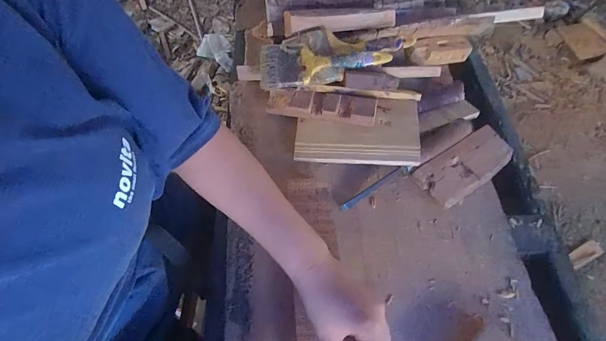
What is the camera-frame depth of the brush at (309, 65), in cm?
50.1
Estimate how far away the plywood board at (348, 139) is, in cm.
50.5
